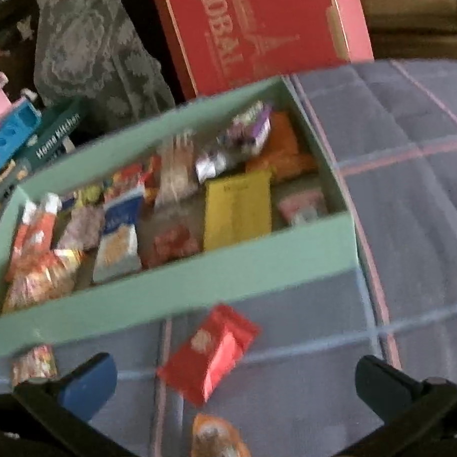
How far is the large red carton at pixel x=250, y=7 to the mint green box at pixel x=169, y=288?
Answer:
50.0 centimeters
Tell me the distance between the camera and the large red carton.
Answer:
49.7 centimeters
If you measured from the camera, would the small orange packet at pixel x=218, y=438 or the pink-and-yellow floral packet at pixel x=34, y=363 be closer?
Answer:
the small orange packet
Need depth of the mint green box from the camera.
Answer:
26.9 centimeters
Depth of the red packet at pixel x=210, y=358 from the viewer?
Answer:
24.4 centimeters
